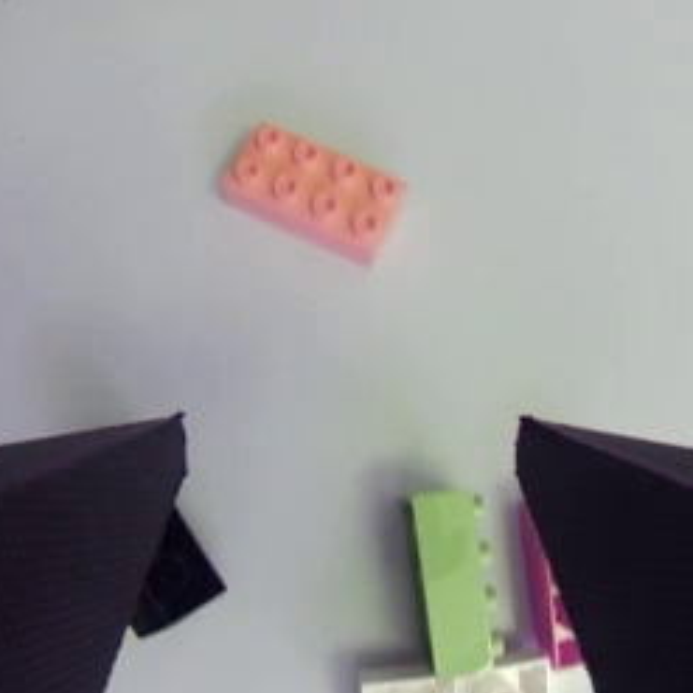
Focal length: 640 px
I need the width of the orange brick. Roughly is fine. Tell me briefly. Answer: The orange brick: about 33 millimeters.
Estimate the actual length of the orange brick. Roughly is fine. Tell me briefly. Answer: around 62 millimeters
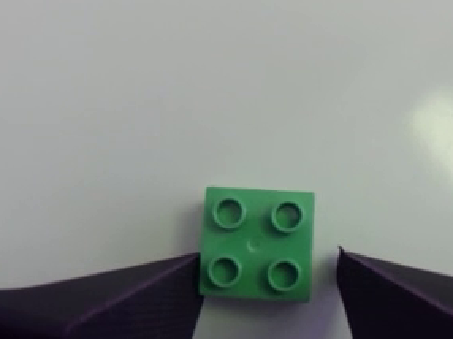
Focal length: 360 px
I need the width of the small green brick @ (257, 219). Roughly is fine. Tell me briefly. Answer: The small green brick @ (257, 219): about 30 millimeters.
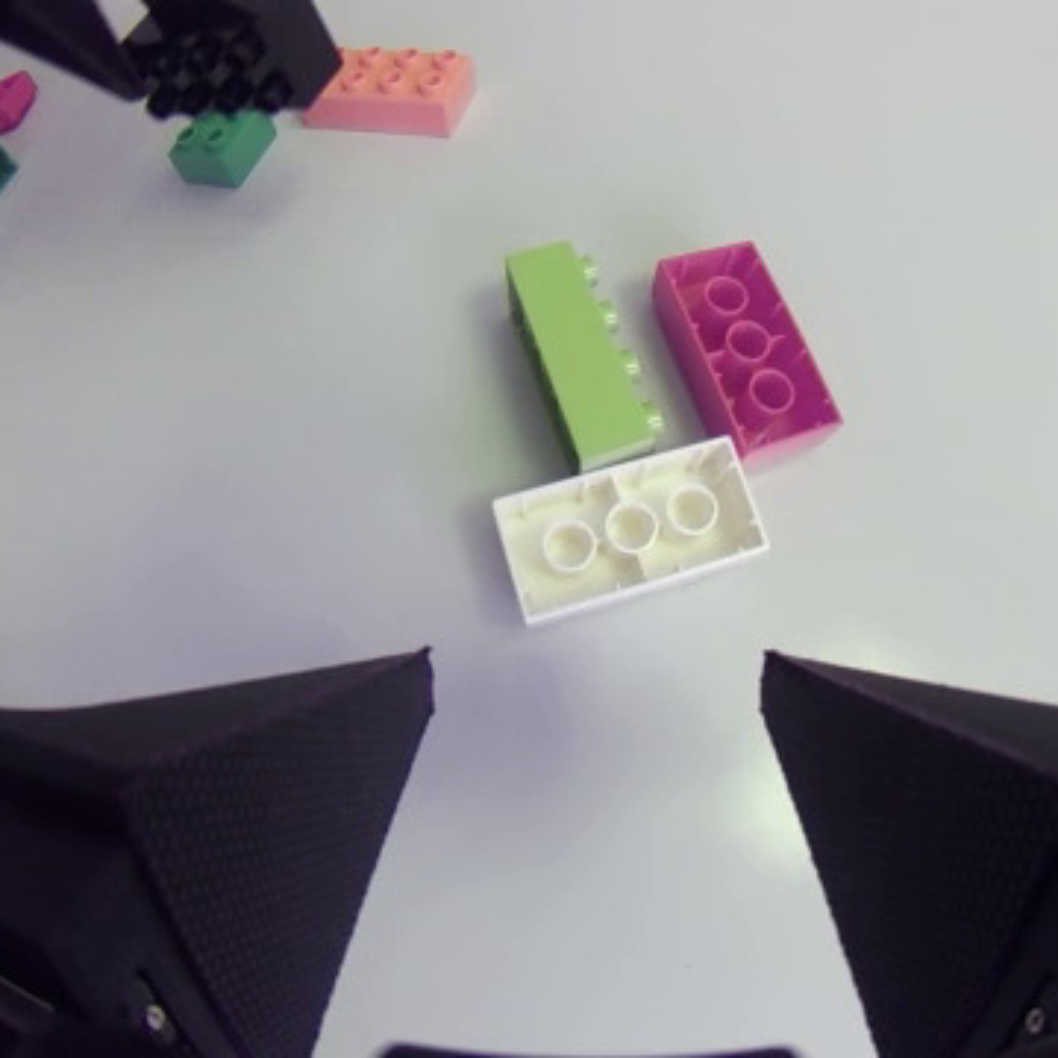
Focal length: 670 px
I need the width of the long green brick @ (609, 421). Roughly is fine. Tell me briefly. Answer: The long green brick @ (609, 421): about 21 millimeters.
